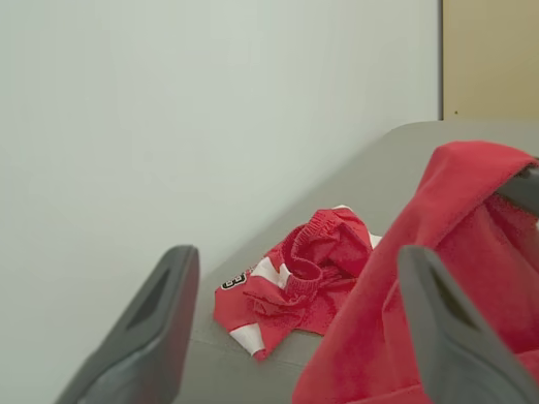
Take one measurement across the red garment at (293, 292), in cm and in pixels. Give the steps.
Real span ≈ 18.7 cm
Edge pixels: (234, 338), (368, 235)
Span in pixels = sqrt((368 - 234)^2 + (338 - 235)^2) = 169 px
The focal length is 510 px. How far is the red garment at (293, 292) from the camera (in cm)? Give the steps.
Distance = focal length * real span / span in pixels = 510 * 18.7 / 169 = 56.4 cm
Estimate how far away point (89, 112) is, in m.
0.580
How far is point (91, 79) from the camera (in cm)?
57.5
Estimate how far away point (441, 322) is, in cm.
8.6
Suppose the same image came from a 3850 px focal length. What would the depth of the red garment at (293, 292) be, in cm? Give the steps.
Distance = focal length * real span / span in pixels = 3850 * 18.7 / 169 = 426.0 cm
